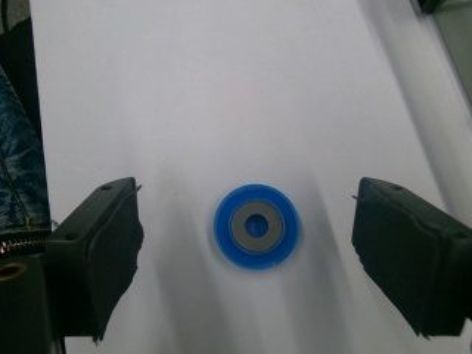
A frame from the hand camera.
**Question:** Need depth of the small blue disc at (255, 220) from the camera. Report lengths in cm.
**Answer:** 11.3cm

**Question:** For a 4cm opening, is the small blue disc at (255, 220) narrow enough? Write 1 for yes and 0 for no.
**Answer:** 1

